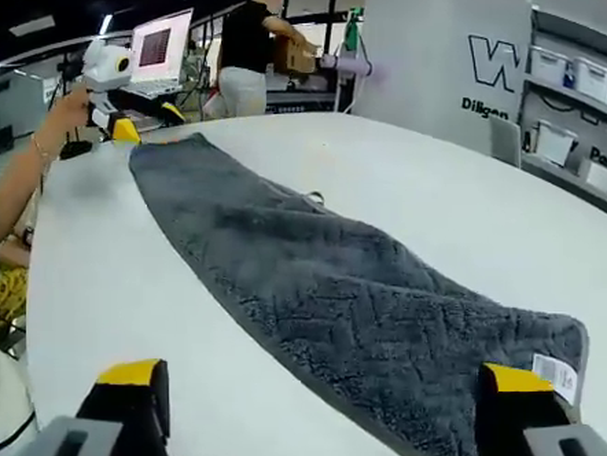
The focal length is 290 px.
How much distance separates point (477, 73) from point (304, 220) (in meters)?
2.661

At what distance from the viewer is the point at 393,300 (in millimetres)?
186

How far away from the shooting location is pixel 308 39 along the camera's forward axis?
142.83 inches

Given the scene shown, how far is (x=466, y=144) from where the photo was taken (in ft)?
7.505

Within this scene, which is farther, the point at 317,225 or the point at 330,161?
the point at 330,161

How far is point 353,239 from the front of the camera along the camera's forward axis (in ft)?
0.878

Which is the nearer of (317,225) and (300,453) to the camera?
(300,453)

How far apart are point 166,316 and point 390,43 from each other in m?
2.971

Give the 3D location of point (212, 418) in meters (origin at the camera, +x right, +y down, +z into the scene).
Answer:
(-0.055, 0.110, 0.137)

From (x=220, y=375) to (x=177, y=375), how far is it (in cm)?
2.9

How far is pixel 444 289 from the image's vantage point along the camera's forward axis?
221 millimetres

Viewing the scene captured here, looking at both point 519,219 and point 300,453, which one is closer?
point 300,453

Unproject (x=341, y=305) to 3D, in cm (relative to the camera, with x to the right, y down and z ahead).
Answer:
(2.5, 5.2, 18.9)

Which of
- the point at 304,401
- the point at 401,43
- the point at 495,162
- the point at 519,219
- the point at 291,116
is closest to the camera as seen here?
the point at 304,401

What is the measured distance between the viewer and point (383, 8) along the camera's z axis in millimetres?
2183

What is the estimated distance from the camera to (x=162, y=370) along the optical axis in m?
0.097

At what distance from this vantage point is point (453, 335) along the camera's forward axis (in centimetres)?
16.6

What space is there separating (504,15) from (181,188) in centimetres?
288.0

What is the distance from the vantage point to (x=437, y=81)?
2.233m

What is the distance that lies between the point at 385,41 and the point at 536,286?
2.872m

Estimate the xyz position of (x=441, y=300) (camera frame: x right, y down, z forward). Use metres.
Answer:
(0.097, 0.051, 0.183)

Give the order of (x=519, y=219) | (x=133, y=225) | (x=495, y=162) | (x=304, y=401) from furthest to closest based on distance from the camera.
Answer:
(x=495, y=162)
(x=519, y=219)
(x=133, y=225)
(x=304, y=401)

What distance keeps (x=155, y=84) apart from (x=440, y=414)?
0.968 metres
